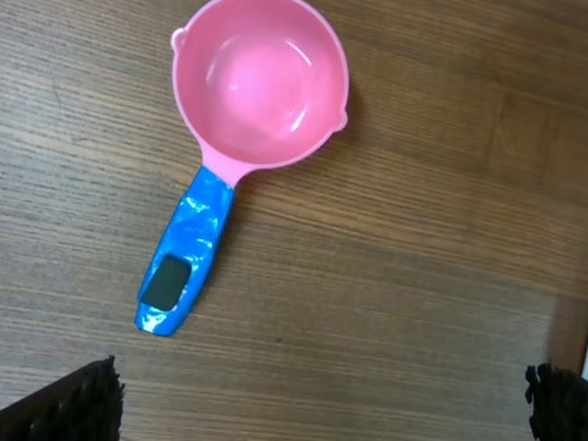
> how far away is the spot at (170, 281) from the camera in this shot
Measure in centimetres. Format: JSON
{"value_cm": 21.7}
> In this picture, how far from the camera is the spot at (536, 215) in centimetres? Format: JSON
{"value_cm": 25.1}
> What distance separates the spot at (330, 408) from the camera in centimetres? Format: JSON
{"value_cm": 24.1}
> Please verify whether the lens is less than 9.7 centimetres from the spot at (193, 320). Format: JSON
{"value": false}
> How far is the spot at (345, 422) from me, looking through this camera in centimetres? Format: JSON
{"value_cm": 24.2}
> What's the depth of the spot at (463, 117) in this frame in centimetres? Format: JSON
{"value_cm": 24.7}
